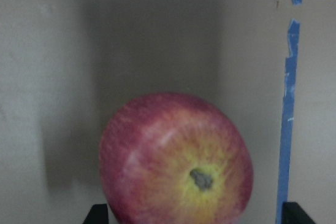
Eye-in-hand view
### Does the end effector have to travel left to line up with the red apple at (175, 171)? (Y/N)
Y

